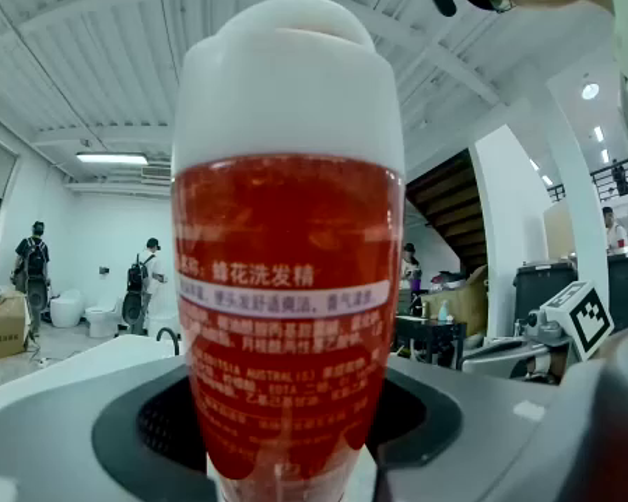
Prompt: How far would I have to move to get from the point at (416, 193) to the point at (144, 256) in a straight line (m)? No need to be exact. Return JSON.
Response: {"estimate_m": 4.2}

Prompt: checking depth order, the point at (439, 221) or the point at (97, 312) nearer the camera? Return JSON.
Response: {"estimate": "point at (97, 312)"}

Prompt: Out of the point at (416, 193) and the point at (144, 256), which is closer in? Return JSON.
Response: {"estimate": "point at (144, 256)"}

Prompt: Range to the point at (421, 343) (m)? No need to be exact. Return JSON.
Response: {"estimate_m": 2.1}

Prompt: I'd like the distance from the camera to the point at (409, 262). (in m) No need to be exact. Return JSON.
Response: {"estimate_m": 3.4}

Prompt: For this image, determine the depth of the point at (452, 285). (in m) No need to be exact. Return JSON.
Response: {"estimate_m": 2.8}

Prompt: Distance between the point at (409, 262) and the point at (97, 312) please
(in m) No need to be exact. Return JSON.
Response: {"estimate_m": 4.8}

